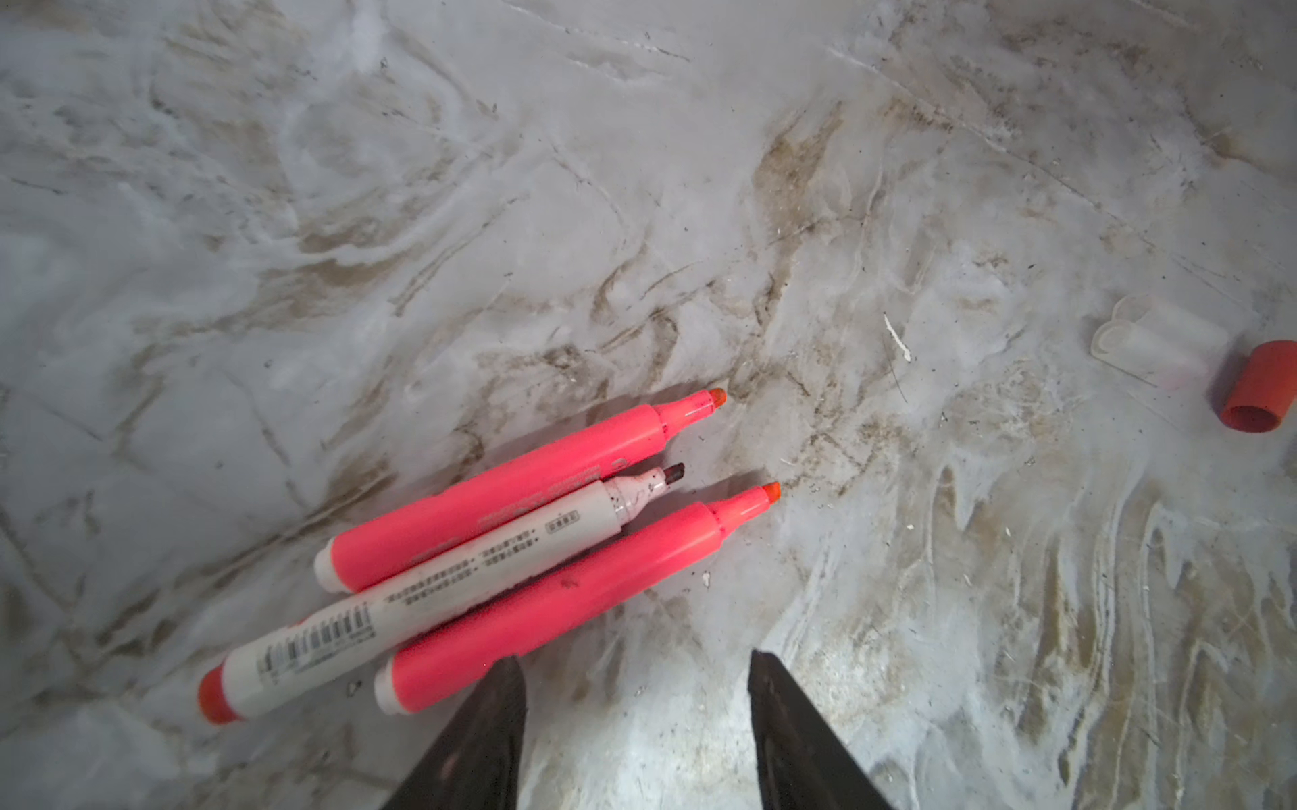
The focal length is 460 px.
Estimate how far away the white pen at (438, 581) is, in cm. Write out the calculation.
Physical size ~ 1.5 cm
Edges: (429, 561), (455, 617)
Size in the image = sqrt((455 - 429)**2 + (617 - 561)**2) = 62 px
Depth = focal length * physical size / size in the image = 460 * 1.5 / 62 = 11.1 cm
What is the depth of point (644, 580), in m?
0.13
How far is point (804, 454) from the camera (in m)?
0.16
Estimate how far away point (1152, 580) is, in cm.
17.5
